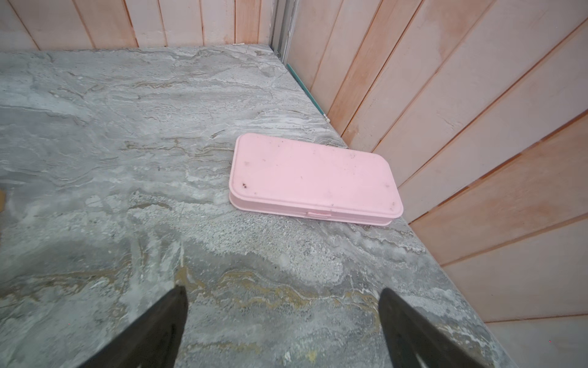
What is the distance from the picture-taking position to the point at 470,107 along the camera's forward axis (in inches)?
8.98

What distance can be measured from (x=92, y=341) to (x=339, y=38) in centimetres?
47.3

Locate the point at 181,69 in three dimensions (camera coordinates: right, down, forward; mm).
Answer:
(-174, -180, 355)

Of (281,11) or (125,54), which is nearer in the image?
(125,54)

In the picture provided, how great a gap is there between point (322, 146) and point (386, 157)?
0.440 ft

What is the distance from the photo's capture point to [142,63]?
0.343 metres

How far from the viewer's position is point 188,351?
0.162 m

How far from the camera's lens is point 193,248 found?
0.203 metres

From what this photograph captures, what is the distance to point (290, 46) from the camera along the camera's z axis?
1.576ft

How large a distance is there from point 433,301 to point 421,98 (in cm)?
23.0

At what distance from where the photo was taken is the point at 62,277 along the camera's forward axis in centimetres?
17.0

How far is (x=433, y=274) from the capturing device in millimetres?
241

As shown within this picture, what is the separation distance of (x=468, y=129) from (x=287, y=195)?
8.67 inches

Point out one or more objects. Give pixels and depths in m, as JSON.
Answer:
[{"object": "pink case", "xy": [315, 178], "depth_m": 0.242}]

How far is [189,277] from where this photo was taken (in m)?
0.189

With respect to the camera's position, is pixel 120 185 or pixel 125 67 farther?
pixel 125 67

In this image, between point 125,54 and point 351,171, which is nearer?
point 351,171

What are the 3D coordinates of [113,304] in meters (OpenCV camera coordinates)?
(-0.137, 0.094, 0.167)
